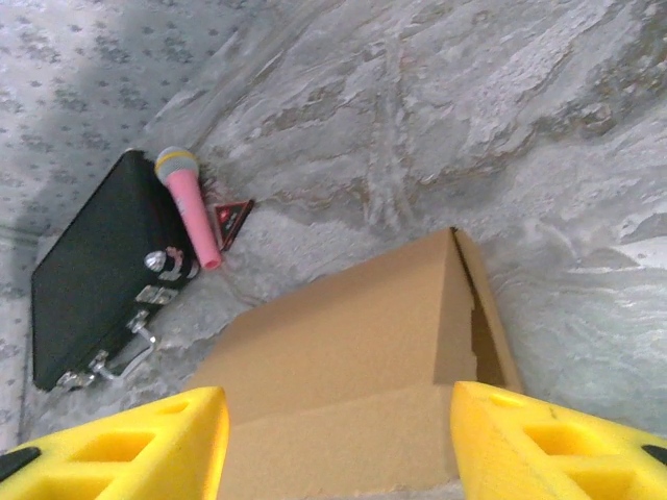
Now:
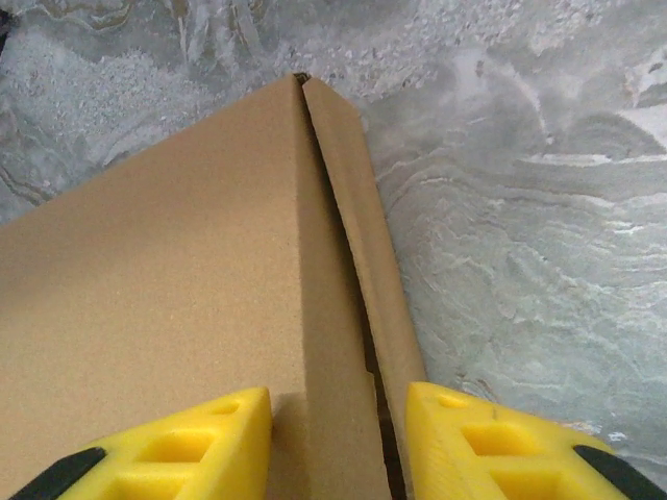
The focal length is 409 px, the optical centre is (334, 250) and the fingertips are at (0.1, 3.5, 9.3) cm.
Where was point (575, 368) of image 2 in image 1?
[614, 384]
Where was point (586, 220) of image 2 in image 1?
[605, 300]
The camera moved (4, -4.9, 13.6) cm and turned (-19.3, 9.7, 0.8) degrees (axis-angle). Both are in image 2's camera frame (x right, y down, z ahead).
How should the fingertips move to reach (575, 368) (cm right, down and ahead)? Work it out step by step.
Same point in image 1: (614, 384)
Lens distortion: small
Corrected for the turn = (614, 384) rotated by (19.3, -9.7, -0.8) degrees = (513, 233)
Disparity in y = 233 - 368 = -135 px
Pixels from centre = 233 - 250 = -17 px
Depth = (focal length · move down - pixels from centre · move ahead) / disparity = (409 · (-4.9) - (-17) · 13.6) / (-135) = (-2004.1 - (-231.2)) / (-135) = -1772.9 / (-135) = 13.1 cm
Right of the camera = (x - centre x) · depth / focal length = (575 - 334) · 13.1 / 409 = 7.7 cm
Down from the camera = (y - centre y) · depth / focal length = (368 - 250) · 13.1 / 409 = 3.8 cm
Offset = (right, down, depth) - fingertips = (7.7, 3.8, 13.1) - (0.1, 3.5, 9.3) = (7.6, 0.3, 3.8) cm
If I closed now, would that point be between the fingertips? no
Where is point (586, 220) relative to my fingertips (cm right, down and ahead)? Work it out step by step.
Same point in image 1: (605, 300)
Lens distortion: small
Corrected for the turn = (605, 300) rotated by (19.3, -9.7, -0.8) degrees = (518, 159)
Disparity in x = 518 - 586 = -68 px
Pixels from centre = 518 - 334 = 184 px
Depth = (focal length · move right - pixels from centre · move ahead) / disparity = (409 · 4 - 184 · 13.6) / (-68) = (1636 - 2502.4) / (-68) = -866.4 / (-68) = 12.7 cm
Right of the camera = (x - centre x) · depth / focal length = (586 - 334) · 12.7 / 409 = 7.8 cm
Down from the camera = (y - centre y) · depth / focal length = (220 - 250) · 12.7 / 409 = -0.9 cm
Offset = (right, down, depth) - fingertips = (7.8, -0.9, 12.7) - (0.1, 3.5, 9.3) = (7.7, -4.4, 3.4) cm
If I closed now, would that point be between the fingertips? no
